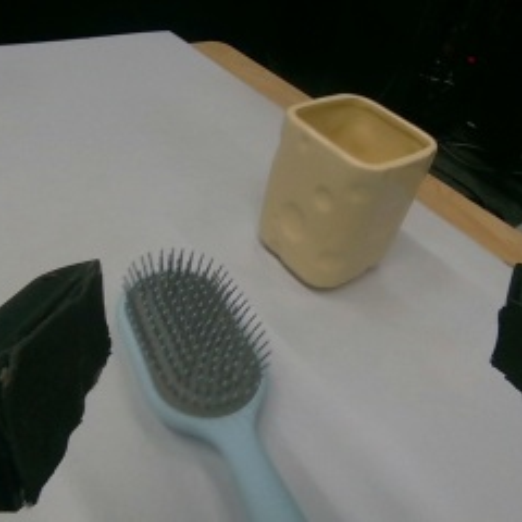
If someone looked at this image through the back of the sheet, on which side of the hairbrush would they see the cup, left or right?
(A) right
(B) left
B
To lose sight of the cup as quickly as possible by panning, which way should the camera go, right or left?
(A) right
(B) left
B
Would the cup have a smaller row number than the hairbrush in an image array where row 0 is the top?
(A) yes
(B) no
A
